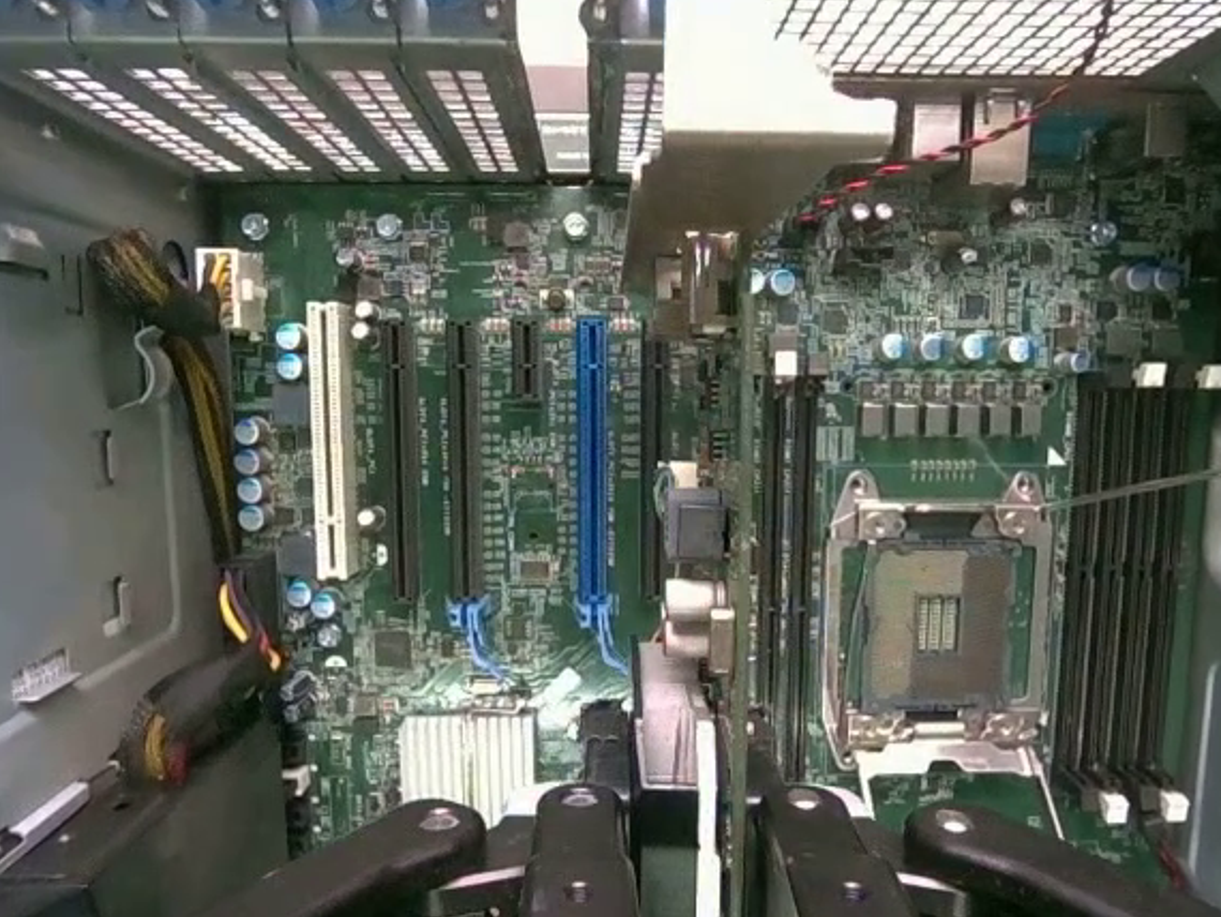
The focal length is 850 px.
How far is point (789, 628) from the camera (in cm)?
28.2
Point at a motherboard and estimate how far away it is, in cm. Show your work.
Pixel: (483, 433)
Opposite edges: (241, 475), (1201, 495)
Size in the image = sqrt((1201 - 241)^2 + (495 - 475)^2) = 960 px
Actual size: about 31.7 cm
Distance from the camera = focal length * actual size / size in the image = 850 * 31.7 / 960 = 28.1 cm
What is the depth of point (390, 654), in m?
0.28
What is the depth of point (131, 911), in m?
0.18
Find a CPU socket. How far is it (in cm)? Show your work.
Pixel: (935, 585)
Opposite edges: (938, 502), (938, 738)
Size in the image = 738 - 502 = 236 px
Actual size: about 8.0 cm
Distance from the camera = focal length * actual size / size in the image = 850 * 8.0 / 236 = 28.8 cm
